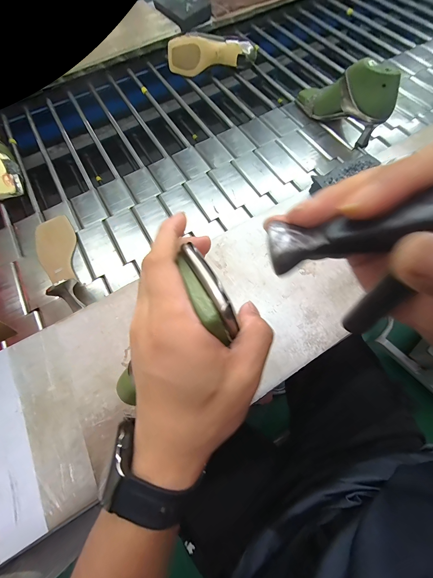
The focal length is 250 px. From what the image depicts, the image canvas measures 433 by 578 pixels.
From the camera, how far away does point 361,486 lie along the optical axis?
1.102 ft

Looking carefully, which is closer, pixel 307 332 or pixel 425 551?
pixel 425 551

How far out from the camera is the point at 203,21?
0.783 m

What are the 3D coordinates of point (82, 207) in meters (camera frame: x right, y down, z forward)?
(-0.295, -0.178, 0.551)

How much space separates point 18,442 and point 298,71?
3.556 ft

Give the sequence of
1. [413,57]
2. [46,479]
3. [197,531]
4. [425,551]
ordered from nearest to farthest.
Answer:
[425,551]
[46,479]
[197,531]
[413,57]

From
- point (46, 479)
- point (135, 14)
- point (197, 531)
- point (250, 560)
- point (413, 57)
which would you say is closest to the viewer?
point (46, 479)

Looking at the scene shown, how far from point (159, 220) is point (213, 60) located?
51.7 centimetres

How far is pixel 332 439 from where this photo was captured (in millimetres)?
457

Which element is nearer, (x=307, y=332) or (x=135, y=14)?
(x=307, y=332)

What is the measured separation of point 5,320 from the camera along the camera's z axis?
44.1 centimetres

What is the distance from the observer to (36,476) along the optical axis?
0.306m

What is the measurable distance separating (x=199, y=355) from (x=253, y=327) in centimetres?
4.2

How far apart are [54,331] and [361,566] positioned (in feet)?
1.507

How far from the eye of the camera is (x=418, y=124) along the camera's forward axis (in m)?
0.621

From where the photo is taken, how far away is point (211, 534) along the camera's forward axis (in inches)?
15.43

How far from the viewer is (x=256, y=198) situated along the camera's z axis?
549 millimetres

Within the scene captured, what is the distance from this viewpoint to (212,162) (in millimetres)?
593

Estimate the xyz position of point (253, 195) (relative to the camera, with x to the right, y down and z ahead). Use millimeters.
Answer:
(82, -204, 552)

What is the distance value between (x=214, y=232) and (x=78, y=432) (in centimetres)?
40.1

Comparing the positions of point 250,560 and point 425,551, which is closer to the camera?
point 425,551

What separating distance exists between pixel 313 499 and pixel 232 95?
915mm

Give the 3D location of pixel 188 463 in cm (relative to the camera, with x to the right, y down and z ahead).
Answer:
(-1.6, 10.2, 14.5)
